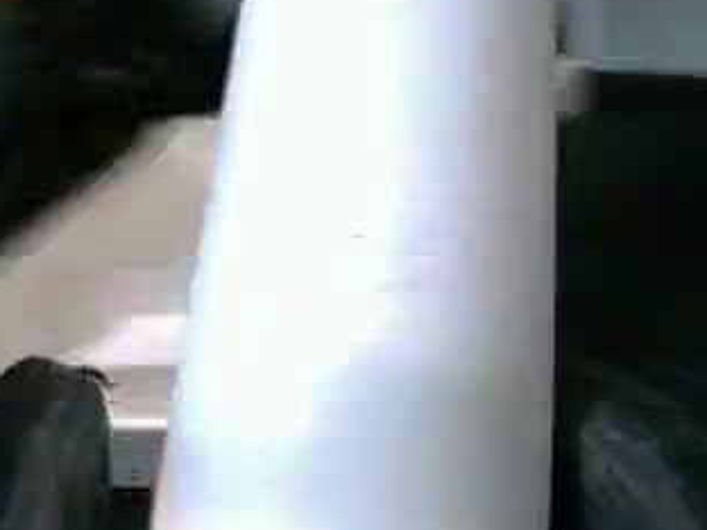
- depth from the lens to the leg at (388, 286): 8.3cm.
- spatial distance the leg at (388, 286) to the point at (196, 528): 2.8cm.
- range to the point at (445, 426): 7.8cm.
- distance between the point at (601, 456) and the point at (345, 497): 2.4cm.
